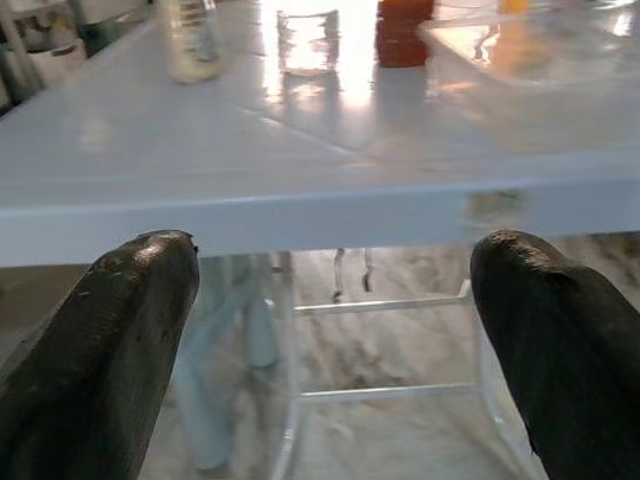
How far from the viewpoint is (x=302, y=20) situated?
41.6 cm

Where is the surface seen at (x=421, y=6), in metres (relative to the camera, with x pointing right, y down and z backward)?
(0.088, -0.204, -0.419)

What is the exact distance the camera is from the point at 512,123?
12.75 inches

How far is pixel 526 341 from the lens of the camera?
0.081m

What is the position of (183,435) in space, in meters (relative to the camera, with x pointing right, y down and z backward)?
(-0.269, 0.384, -0.945)

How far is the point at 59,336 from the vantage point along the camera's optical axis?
0.201 feet

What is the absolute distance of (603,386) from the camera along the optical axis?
6.3 cm

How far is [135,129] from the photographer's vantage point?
0.363 meters

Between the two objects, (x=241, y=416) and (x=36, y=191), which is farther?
(x=241, y=416)

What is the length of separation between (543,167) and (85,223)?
0.259 meters

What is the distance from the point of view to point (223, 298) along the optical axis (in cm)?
84.2

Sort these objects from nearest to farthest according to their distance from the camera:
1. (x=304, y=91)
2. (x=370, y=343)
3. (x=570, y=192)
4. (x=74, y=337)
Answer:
(x=74, y=337) → (x=570, y=192) → (x=304, y=91) → (x=370, y=343)

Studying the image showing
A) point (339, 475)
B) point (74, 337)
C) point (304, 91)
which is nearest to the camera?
point (74, 337)

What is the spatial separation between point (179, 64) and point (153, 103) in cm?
5.3

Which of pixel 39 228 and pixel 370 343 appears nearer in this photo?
pixel 39 228

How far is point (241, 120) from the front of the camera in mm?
365

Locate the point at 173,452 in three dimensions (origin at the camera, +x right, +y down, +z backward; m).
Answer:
(-0.280, 0.406, -0.920)

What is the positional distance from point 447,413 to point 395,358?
0.165 meters

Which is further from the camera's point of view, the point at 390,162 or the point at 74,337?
the point at 390,162

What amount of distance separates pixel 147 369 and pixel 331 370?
3.339 feet

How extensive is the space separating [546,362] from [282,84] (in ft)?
1.287

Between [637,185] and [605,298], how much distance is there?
23.4 centimetres

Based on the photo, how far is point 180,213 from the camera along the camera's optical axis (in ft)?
0.878
